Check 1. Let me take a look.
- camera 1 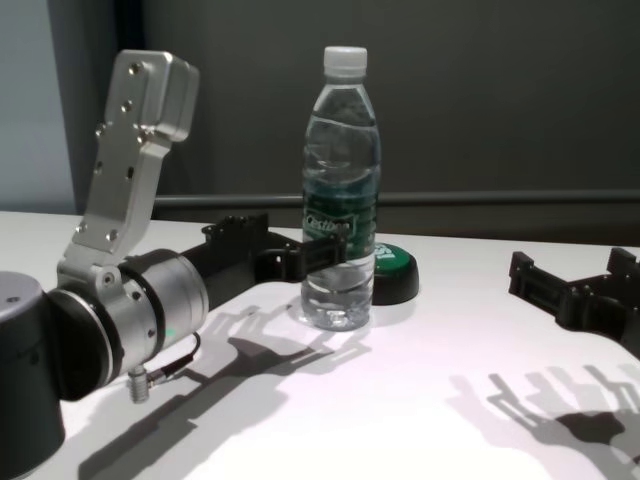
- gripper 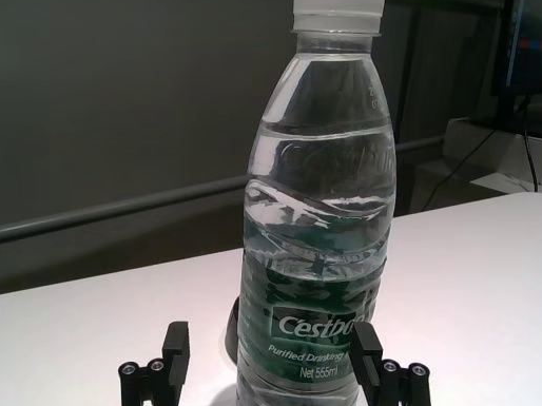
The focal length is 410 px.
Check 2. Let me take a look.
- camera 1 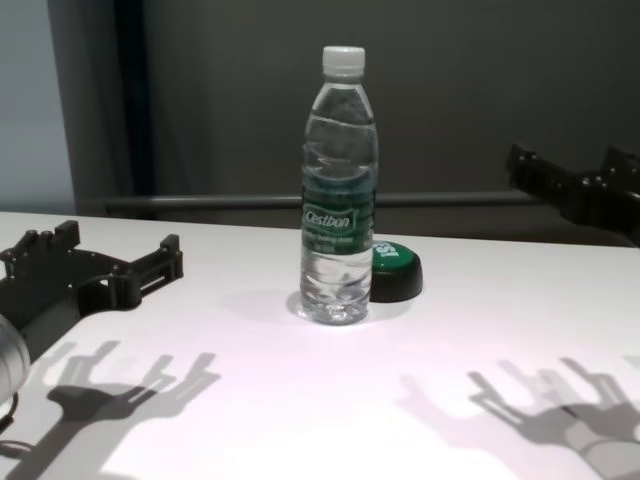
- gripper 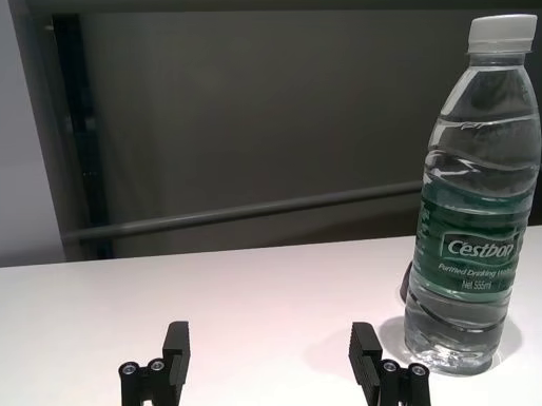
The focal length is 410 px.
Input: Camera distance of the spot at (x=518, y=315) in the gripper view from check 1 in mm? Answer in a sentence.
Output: The distance between the lens and the spot at (x=518, y=315) in the gripper view from check 1 is 351 mm.
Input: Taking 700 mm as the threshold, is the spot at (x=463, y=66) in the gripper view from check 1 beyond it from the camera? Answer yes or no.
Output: yes
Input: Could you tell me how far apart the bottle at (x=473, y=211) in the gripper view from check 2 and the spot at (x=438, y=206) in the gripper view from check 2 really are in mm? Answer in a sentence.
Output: Measured in 3D, the distance from the bottle at (x=473, y=211) in the gripper view from check 2 to the spot at (x=438, y=206) in the gripper view from check 2 is 20 mm.
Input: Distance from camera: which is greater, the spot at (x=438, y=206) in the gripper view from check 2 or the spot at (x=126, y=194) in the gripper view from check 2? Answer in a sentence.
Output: Between the spot at (x=438, y=206) in the gripper view from check 2 and the spot at (x=126, y=194) in the gripper view from check 2, the greater distance from the camera belongs to the spot at (x=126, y=194) in the gripper view from check 2.
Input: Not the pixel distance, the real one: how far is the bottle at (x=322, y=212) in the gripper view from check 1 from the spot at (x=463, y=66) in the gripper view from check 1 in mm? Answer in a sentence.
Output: A string stretched from the bottle at (x=322, y=212) in the gripper view from check 1 to the spot at (x=463, y=66) in the gripper view from check 1 would measure 1200 mm.
